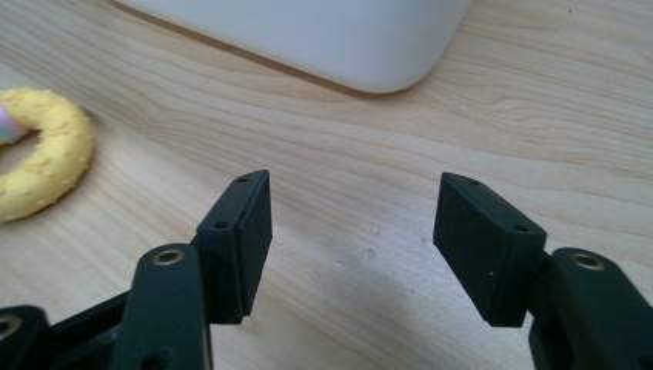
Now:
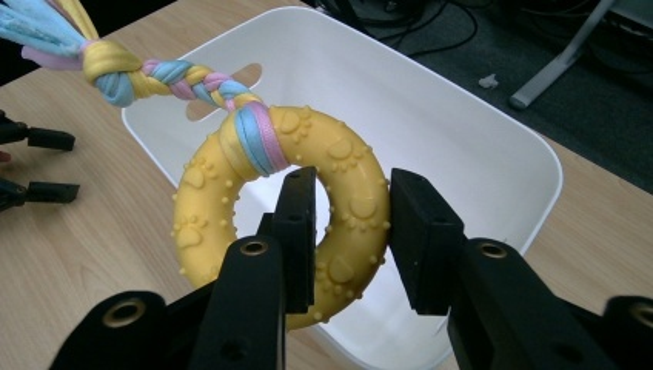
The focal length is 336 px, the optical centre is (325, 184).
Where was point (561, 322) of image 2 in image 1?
on the gripper
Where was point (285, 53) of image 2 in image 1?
out of view
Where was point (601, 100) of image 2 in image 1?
out of view
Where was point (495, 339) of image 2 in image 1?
on the gripper
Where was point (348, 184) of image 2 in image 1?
moved
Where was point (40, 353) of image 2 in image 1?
out of view
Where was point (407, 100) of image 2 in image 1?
out of view
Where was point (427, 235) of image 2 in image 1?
on the gripper
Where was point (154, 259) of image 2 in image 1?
[33, 63]
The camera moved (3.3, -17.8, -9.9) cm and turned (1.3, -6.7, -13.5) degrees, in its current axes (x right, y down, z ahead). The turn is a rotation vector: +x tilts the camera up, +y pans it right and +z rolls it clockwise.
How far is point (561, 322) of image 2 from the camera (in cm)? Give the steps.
In image 1: it moves with the camera, so can't triangulate
Depth ≈ 5.2 cm
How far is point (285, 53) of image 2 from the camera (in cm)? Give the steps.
In image 1: out of view, so can't triangulate
Depth ≈ 31.4 cm
